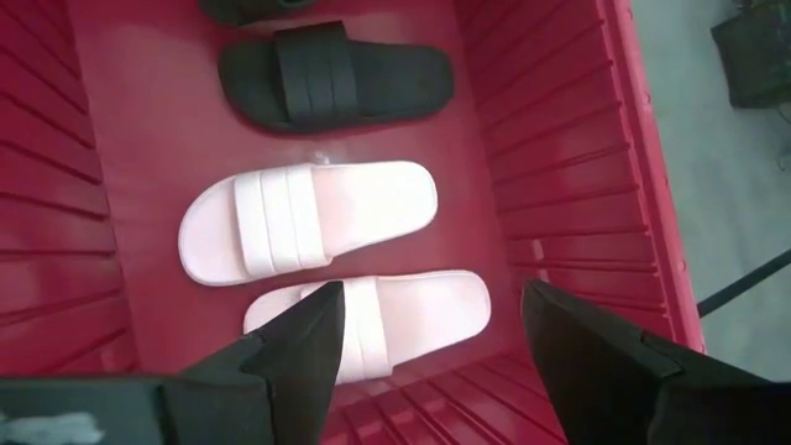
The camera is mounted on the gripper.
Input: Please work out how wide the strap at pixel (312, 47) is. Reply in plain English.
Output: I'd put it at 2.7 inches.
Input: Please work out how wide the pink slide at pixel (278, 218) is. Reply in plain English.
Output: I'd put it at 3.7 inches.
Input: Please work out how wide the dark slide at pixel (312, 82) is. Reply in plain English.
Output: I'd put it at 3.9 inches.
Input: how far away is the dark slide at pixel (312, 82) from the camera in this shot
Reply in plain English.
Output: Depth: 15.0 inches.
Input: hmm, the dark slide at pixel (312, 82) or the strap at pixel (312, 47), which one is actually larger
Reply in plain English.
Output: Looks like the dark slide.
